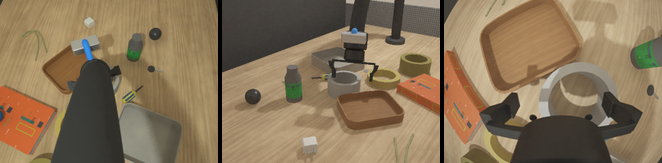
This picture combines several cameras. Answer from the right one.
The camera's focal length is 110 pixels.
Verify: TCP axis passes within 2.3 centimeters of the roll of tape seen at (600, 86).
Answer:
nope
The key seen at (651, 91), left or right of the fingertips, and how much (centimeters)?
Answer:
right by 19.3 centimeters
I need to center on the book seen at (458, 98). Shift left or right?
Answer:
left
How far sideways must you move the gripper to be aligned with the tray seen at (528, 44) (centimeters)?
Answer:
left by 5.3 centimeters
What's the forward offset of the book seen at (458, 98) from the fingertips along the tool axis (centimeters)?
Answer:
1.1 centimeters
